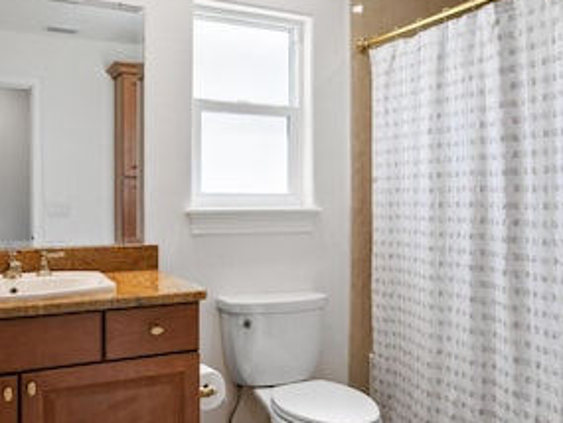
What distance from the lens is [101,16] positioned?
2140 mm

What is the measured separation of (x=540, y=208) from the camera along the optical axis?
1891 millimetres

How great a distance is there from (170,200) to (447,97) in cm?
121

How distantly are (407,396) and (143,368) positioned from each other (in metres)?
1.32

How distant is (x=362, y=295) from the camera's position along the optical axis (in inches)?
107

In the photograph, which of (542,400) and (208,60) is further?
(208,60)

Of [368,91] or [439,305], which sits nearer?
[439,305]

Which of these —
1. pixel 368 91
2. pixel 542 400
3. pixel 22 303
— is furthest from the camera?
pixel 368 91

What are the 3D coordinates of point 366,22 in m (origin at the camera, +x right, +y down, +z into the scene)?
(0.41, -0.93, 2.69)

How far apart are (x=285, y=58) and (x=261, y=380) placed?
1.49m

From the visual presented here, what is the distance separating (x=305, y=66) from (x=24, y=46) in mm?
1222

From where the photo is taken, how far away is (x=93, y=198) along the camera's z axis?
7.00ft

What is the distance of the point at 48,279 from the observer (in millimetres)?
1872

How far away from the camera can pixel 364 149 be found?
2.70 m

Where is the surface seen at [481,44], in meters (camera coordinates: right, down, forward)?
(0.75, -0.63, 2.08)

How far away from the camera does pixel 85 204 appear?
212cm

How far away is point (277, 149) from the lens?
262cm

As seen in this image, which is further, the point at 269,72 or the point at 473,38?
the point at 269,72

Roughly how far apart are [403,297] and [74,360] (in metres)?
1.46

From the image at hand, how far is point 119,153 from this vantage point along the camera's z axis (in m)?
2.17

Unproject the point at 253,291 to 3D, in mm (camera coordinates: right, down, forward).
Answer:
(-128, 355, 2459)

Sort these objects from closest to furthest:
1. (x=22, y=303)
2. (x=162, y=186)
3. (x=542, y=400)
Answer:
(x=22, y=303) < (x=542, y=400) < (x=162, y=186)

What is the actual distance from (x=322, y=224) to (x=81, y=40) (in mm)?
1318
